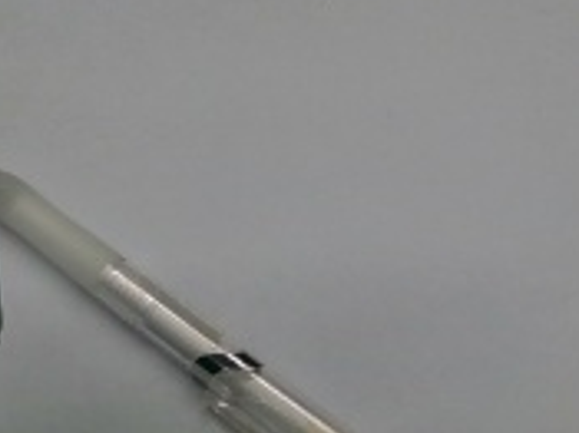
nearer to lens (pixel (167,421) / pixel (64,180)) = pixel (167,421)
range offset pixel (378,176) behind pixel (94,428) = 64 mm
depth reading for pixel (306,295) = 191 mm
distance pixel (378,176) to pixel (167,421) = 100 mm
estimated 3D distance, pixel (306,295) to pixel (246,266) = 18 mm
